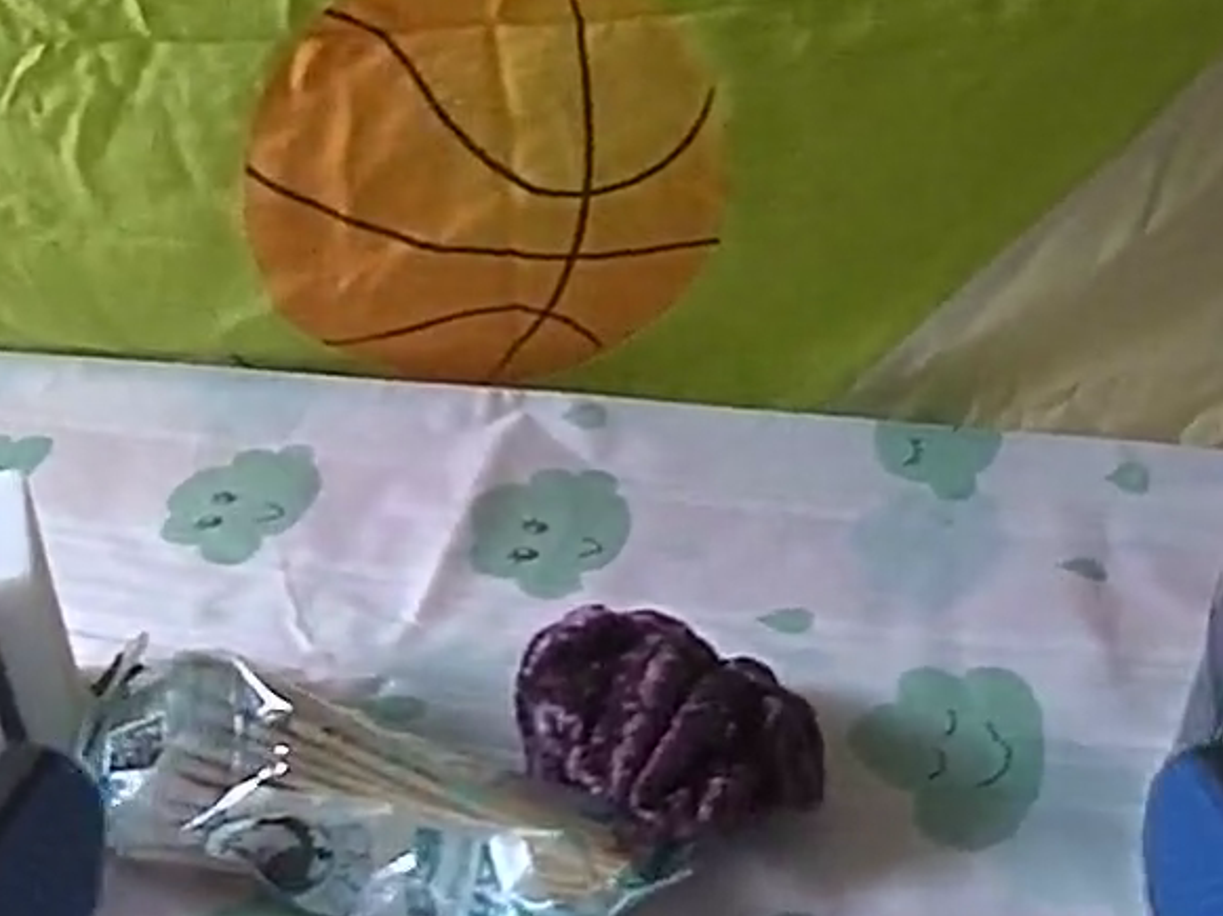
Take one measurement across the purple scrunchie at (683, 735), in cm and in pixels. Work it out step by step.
Physical size ≈ 6.3 cm
Opposite edges: (523, 662), (807, 808)
Size in pixels = sqrt((807 - 523)^2 + (808 - 662)^2) = 319 px
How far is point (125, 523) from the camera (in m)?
0.352
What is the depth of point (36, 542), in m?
0.237
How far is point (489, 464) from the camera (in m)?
0.390
